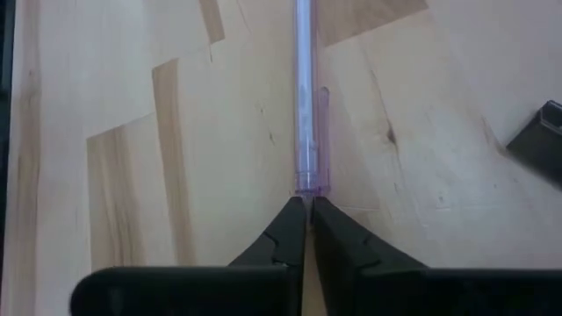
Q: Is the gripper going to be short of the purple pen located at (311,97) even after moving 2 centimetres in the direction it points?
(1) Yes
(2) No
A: 2
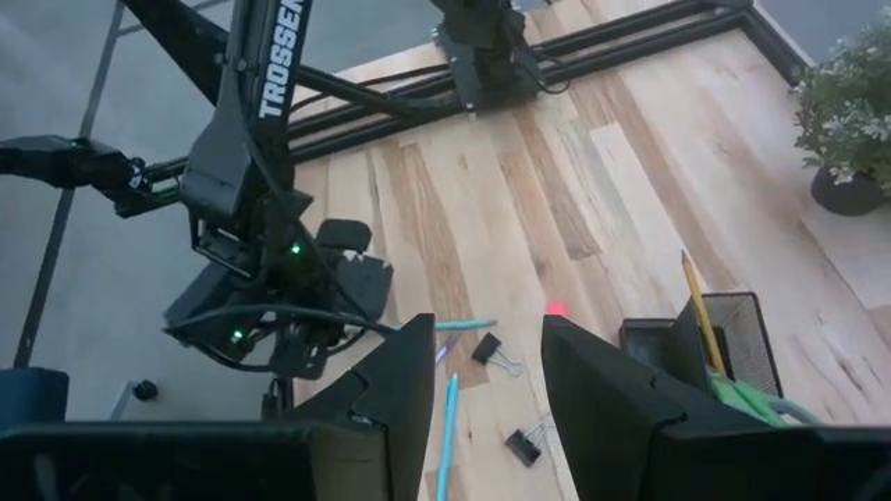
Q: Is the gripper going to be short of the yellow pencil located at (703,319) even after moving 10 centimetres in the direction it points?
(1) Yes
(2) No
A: 1
